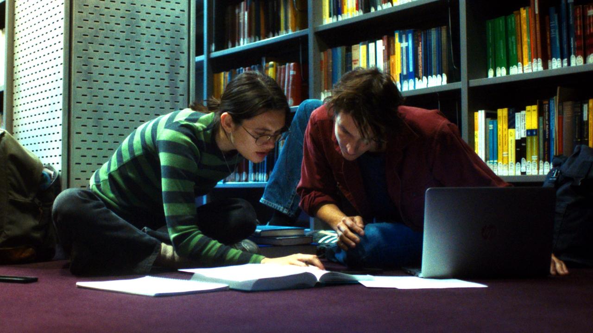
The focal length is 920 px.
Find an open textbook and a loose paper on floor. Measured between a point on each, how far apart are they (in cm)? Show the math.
Open textbook: pixel (270, 276), depth ≈ 202.5 cm
Loose paper on floor: pixel (417, 283), depth ≈ 210.5 cm
Offset in the image plane ≈ 33.7 cm
Depth offset = 210.5 - 202.5 = 8.0 cm
Total distance = √(offset in the image plane² + depth offset²) = √(33.7² + 8.0²) = 34.6 cm
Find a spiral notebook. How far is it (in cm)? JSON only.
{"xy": [154, 286], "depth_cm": 202.2}
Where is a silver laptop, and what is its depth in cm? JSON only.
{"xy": [487, 232], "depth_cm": 216.2}
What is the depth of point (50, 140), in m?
2.930
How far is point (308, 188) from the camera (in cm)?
276.7
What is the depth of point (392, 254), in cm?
253.7
